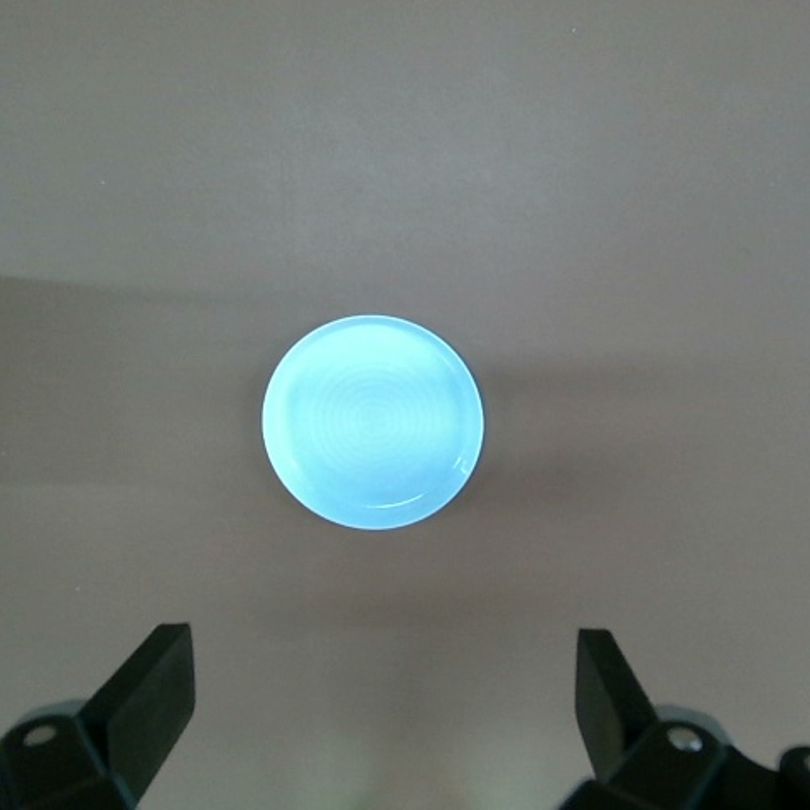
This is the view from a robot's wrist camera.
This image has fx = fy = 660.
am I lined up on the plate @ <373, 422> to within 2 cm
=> No.
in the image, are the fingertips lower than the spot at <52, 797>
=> No.
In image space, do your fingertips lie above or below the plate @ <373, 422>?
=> In the image, the fingertips are below the plate @ <373, 422>.
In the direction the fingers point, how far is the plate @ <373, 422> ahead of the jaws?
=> Roughly 404 mm ahead of the tips.
